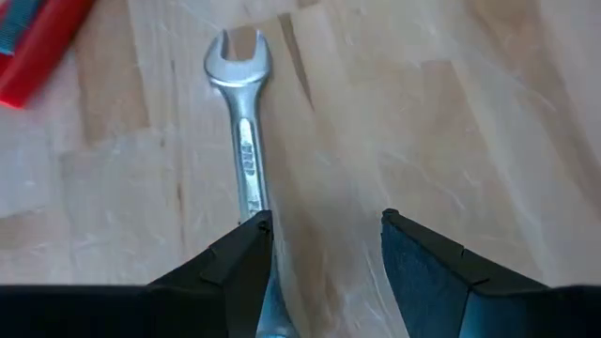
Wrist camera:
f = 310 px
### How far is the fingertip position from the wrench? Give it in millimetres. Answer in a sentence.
The fingertips are 74 mm from the wrench.

